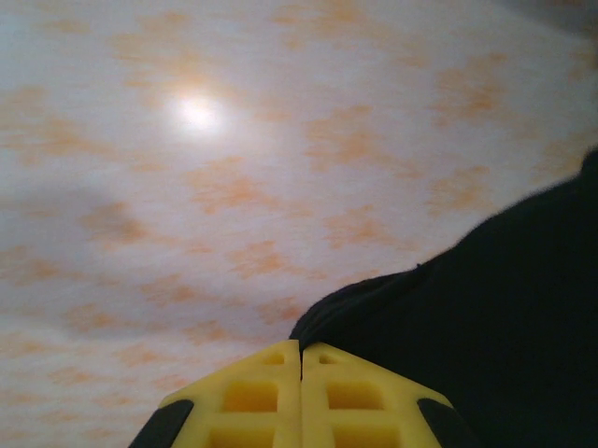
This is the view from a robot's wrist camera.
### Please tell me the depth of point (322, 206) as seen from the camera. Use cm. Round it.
30

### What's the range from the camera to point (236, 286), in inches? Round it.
14

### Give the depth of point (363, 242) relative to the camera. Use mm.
342

